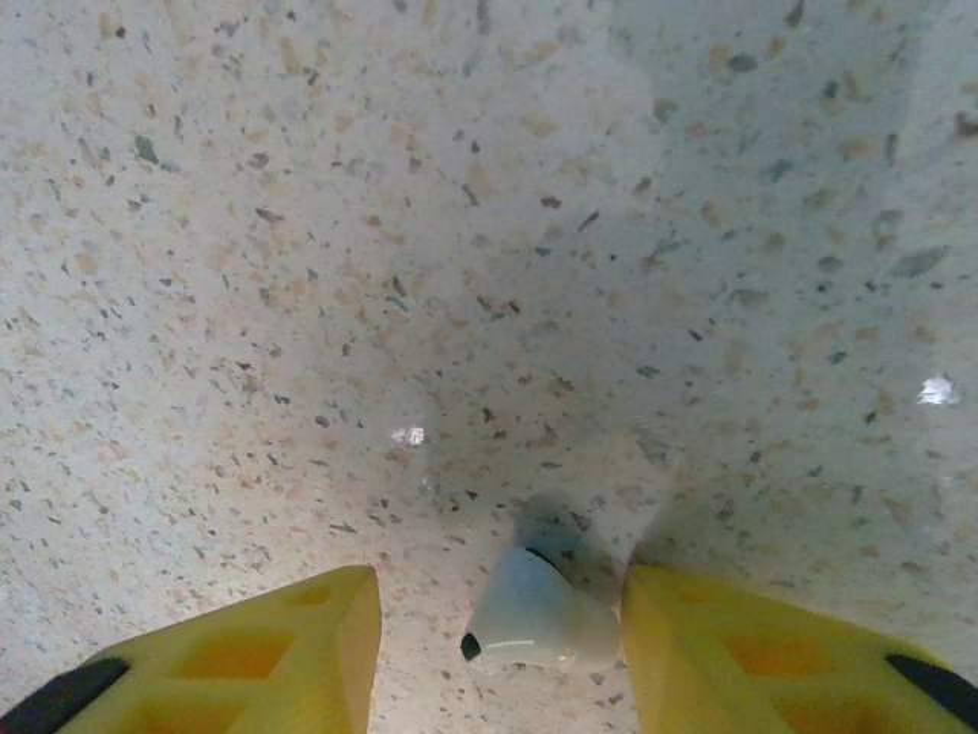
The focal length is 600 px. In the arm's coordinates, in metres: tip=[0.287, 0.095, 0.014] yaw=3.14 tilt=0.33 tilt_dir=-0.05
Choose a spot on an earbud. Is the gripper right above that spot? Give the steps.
Earbud: at (538, 620)
Going straight down, the gripper lands at: (500, 595)
Offset right in the image: about 0.008 m
Offset up in the image: about 0.004 m
Image right, in the arm's axes = (cos(yaw), sin(yaw)) = (cos(3.14), sin(3.14)) = (-1.000, 0.002)
Image up, in the arm's axes = (-sin(yaw), cos(yaw)) = (-0.002, -1.000)
Move = offset right * image right + offset up * image up = 0.008 * (-1.000, 0.002) + 0.004 * (-0.002, -1.000) = (-0.008, -0.004) m
New position = tip + move = (0.287, 0.095) + (-0.008, -0.004) = (0.279, 0.091) m
Length of the move = sqrt((-0.008)^2 + (-0.004)^2) = 0.009 m
Lined up (within 0.02 m)? 0.009 < 0.02, so yes
